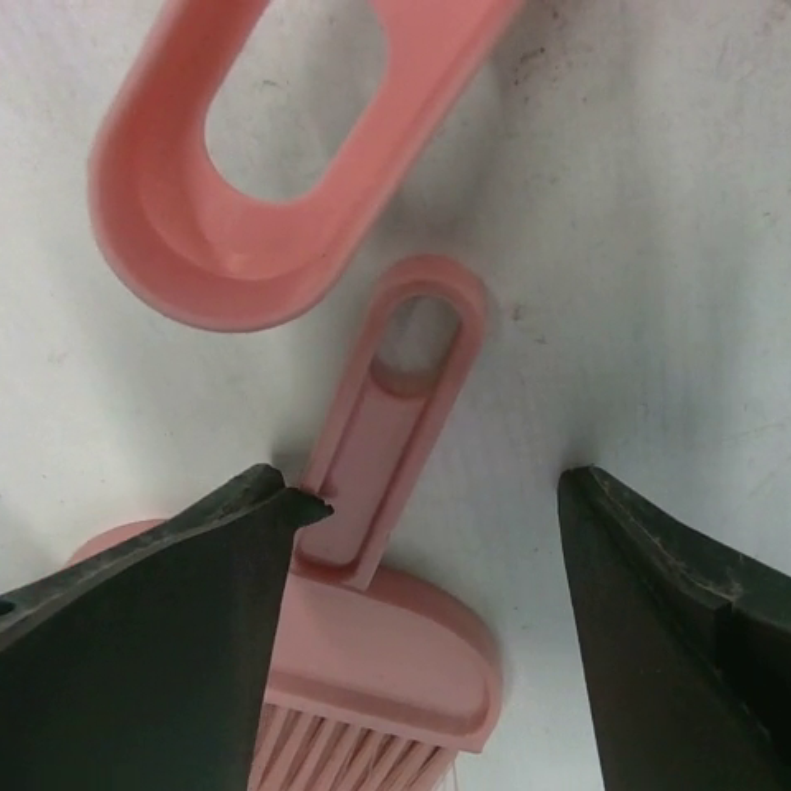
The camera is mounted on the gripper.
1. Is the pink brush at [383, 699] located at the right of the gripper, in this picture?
no
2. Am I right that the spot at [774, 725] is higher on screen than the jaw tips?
no
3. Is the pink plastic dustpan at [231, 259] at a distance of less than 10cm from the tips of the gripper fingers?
yes
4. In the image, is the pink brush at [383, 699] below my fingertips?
yes
